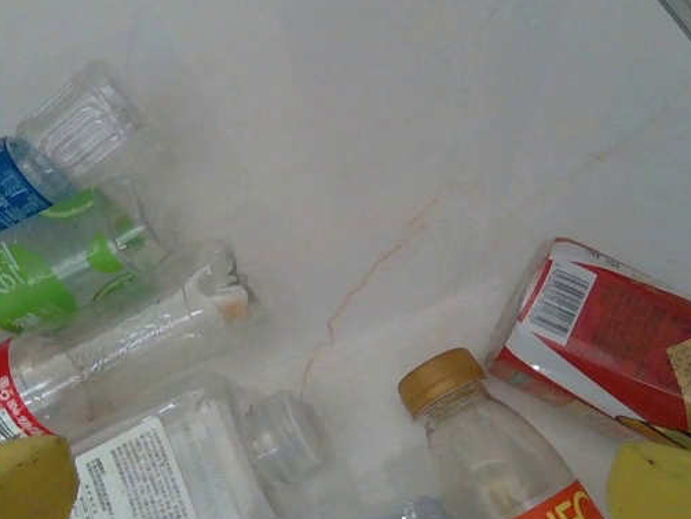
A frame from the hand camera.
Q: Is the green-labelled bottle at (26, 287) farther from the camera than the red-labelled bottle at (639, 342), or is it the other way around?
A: The green-labelled bottle
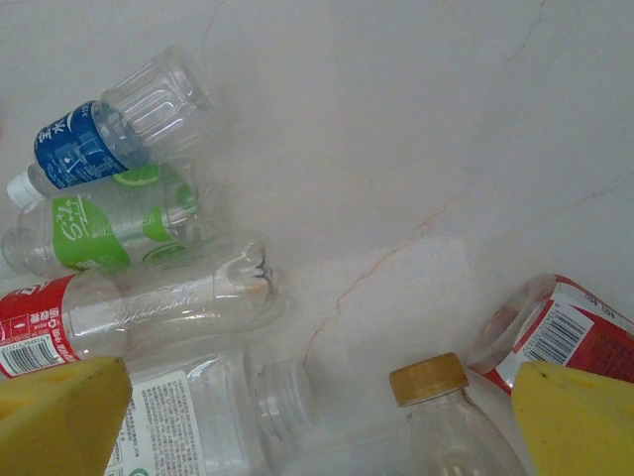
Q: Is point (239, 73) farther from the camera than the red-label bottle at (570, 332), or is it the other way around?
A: Point (239, 73)
